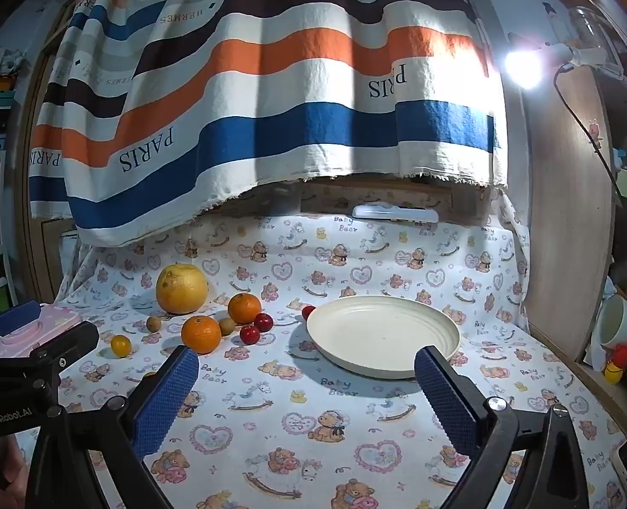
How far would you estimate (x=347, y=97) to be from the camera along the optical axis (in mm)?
355

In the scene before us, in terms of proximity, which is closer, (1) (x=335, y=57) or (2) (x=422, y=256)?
(1) (x=335, y=57)

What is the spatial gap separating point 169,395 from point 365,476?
0.490 feet

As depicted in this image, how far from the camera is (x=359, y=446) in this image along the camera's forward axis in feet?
0.524

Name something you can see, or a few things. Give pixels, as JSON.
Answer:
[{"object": "cream plate", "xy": [409, 355]}]

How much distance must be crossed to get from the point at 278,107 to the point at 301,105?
4.6 cm

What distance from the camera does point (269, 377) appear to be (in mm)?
246

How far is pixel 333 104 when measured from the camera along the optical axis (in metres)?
0.331

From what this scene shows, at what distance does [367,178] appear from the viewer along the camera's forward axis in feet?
1.816

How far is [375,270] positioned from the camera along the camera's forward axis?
0.426 metres

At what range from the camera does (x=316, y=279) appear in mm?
436

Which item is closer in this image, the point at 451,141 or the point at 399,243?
the point at 451,141

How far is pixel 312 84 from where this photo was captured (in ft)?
1.044

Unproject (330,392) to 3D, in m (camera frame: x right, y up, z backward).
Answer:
(0.017, -0.132, -0.226)

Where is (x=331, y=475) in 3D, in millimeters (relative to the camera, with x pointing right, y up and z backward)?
(14, -153, -133)

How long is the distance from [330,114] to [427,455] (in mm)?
405

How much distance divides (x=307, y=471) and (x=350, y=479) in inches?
1.22

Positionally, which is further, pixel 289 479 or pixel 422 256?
pixel 422 256
